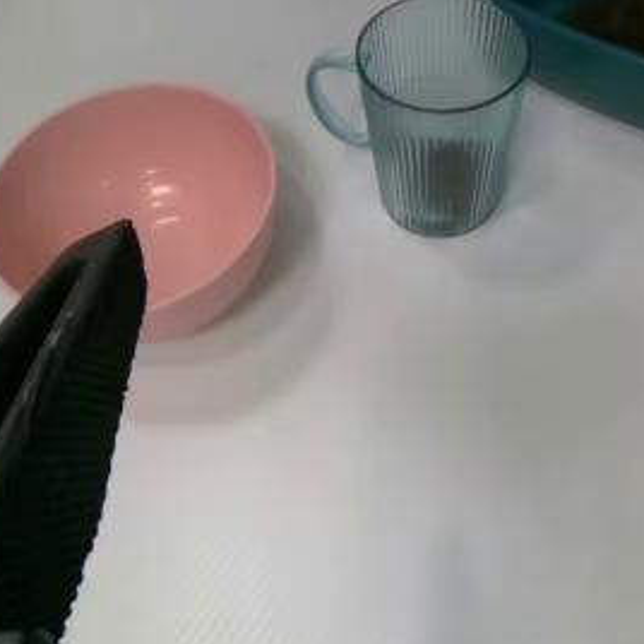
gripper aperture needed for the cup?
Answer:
I'd estimate 93 mm.
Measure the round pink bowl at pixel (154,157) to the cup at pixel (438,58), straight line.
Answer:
Estimated: 171 mm.
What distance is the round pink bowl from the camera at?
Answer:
Roughly 449 mm from the viewpoint.
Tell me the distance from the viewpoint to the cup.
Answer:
The camera is 416 mm from the cup.
